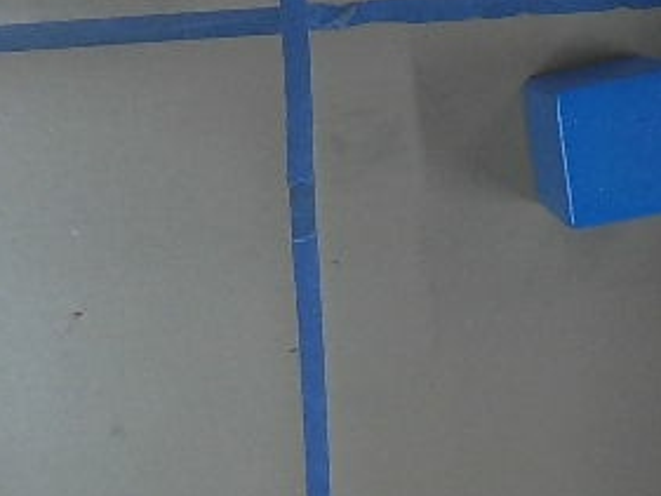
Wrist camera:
the spot at pixel (525, 262) camera range ... 44.2 centimetres
measured depth of the spot at pixel (92, 379) ... 44.4 centimetres
distance from camera to the spot at pixel (269, 299) ... 44.0 centimetres
the spot at pixel (342, 396) depth estimate ... 45.1 centimetres
the spot at pixel (368, 175) observed depth ... 43.1 centimetres
